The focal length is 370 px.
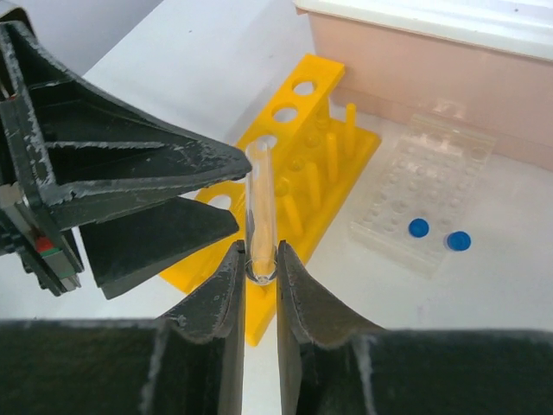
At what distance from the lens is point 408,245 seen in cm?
32.8

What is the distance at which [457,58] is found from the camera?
26.8 cm

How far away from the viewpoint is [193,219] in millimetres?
207

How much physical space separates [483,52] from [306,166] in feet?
0.48

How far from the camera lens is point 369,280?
0.32 meters

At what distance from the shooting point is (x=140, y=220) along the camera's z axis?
0.20 metres

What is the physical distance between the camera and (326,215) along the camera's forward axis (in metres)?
0.34

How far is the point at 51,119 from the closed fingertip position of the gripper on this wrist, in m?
0.10

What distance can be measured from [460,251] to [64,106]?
0.30 m

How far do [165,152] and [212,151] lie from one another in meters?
0.02

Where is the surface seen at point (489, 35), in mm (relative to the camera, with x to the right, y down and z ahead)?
(135, -109, 237)

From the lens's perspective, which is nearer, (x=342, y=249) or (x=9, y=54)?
(x=9, y=54)

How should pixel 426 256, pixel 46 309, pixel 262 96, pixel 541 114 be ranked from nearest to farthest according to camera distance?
pixel 541 114
pixel 426 256
pixel 46 309
pixel 262 96

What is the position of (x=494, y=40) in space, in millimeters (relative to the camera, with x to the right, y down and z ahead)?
(138, -106, 237)

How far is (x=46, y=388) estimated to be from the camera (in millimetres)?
30

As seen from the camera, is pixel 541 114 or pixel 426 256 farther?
pixel 426 256

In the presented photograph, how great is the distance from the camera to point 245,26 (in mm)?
510

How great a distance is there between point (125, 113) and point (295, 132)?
15.8cm

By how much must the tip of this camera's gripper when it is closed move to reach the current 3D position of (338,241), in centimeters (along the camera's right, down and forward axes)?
(6.2, 1.4, 19.3)

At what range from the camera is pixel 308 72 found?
324 millimetres

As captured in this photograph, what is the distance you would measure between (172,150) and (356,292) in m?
0.22

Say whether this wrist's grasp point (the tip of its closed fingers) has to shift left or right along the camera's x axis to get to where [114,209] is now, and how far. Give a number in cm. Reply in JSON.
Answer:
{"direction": "left", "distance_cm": 5.6}

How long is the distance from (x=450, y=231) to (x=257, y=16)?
38.8 centimetres

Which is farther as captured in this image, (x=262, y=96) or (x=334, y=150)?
(x=262, y=96)

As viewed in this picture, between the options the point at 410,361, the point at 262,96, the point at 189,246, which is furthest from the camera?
the point at 262,96

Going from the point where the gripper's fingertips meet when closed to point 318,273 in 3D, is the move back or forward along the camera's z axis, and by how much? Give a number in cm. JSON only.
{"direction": "forward", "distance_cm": 18.3}

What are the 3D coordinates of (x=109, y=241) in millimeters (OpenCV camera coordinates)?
(-87, 18, 191)
